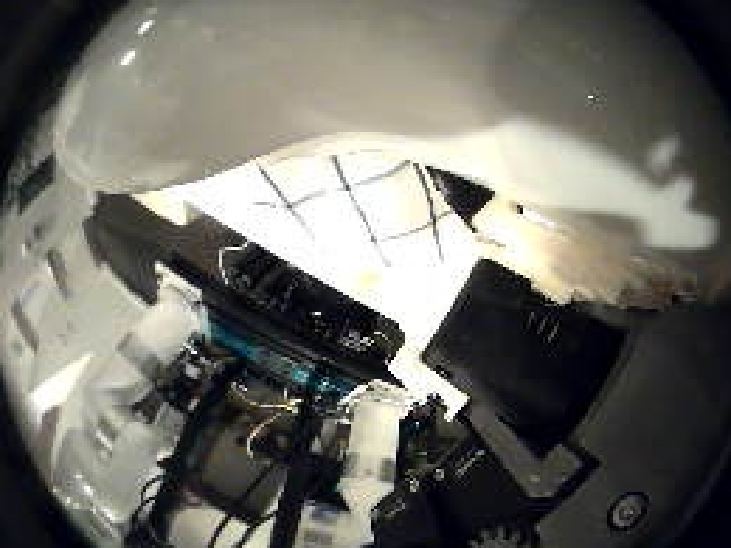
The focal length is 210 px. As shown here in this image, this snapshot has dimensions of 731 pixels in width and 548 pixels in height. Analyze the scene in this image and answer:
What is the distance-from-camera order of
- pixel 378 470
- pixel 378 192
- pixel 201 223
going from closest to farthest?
pixel 378 192
pixel 378 470
pixel 201 223

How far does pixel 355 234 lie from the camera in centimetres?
18.1

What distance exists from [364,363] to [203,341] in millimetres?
363

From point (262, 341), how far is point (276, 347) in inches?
1.12

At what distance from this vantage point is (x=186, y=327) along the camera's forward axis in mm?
329

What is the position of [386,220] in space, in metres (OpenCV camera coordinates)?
(0.016, -0.042, 0.166)

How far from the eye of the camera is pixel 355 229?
176 millimetres

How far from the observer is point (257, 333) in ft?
1.16

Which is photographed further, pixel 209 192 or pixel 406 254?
pixel 209 192

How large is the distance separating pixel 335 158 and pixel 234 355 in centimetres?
48.3

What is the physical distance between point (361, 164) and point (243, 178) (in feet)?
0.70

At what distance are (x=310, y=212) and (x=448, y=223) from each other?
115mm

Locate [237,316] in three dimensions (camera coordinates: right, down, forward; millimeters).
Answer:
(-219, 70, 332)

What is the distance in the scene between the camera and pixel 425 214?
16.3 centimetres

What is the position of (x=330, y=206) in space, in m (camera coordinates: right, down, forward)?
(-0.027, -0.052, 0.161)

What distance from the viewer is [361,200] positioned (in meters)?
0.15

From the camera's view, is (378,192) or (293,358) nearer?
(378,192)

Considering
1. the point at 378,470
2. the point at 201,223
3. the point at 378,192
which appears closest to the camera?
the point at 378,192

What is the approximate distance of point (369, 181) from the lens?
0.14m

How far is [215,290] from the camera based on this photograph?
1.075 ft

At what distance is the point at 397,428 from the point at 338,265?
33.8 cm

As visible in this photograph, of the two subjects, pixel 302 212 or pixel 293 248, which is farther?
pixel 293 248

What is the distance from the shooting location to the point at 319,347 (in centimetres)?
35.9
